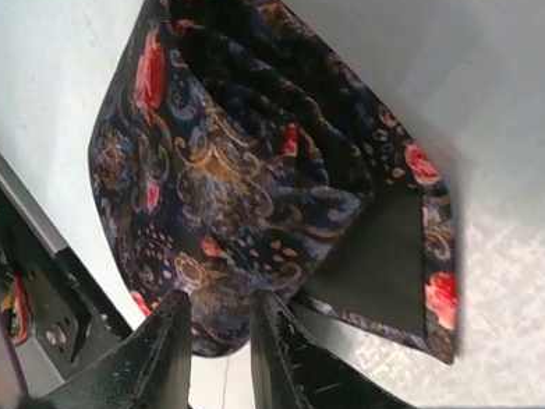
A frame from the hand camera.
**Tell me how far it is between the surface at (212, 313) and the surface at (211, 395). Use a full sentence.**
From the surface at (212, 313) to the surface at (211, 395) it is 149 millimeters.

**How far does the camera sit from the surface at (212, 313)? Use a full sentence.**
By my estimate, the surface at (212, 313) is 156 millimeters from the camera.

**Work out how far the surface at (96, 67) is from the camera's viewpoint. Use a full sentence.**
Measured from the camera, the surface at (96, 67) is 252 millimeters away.

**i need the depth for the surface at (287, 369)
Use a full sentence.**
The distance between the lens and the surface at (287, 369) is 92 millimeters.

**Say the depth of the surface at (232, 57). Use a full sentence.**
In camera coordinates, the surface at (232, 57) has a depth of 158 millimeters.

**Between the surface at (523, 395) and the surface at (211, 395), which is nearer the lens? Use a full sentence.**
When the surface at (211, 395) and the surface at (523, 395) are compared by distance to the camera, the closer is the surface at (523, 395).

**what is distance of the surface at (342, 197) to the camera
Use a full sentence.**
The surface at (342, 197) has a depth from the camera of 138 millimeters.

